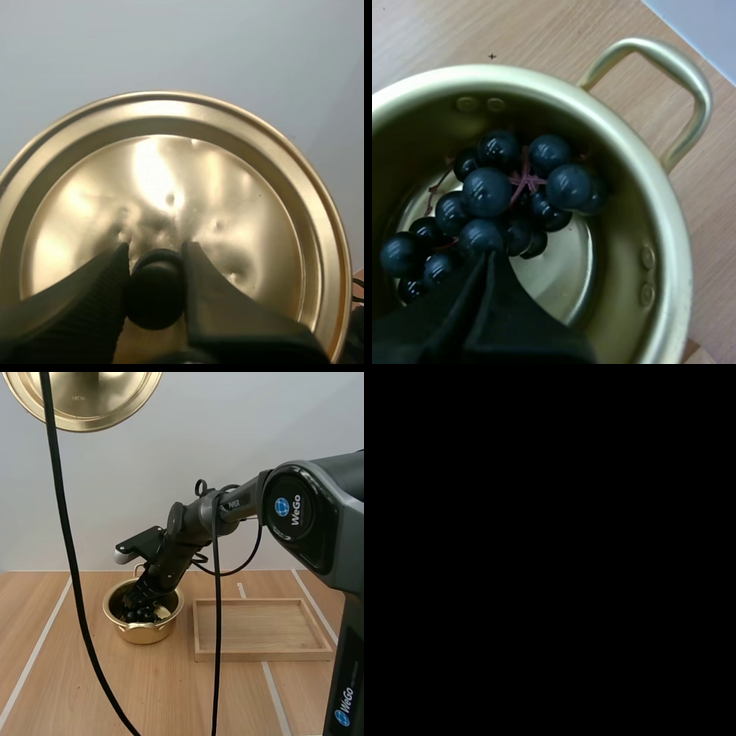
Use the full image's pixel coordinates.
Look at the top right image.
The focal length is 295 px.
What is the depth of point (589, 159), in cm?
13.7
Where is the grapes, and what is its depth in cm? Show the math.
Position in the image: (498, 193)
Edges: (462, 192), (512, 192)
Size in pixels = 512 - 462 = 50 px
Real size ≈ 2.1 cm
Depth = focal length × real size / size in pixels = 295 × 2.1 / 50 = 12.4 cm
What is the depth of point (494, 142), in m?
0.131
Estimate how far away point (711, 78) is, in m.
0.207
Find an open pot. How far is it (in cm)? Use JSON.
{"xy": [506, 72], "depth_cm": 12.4}
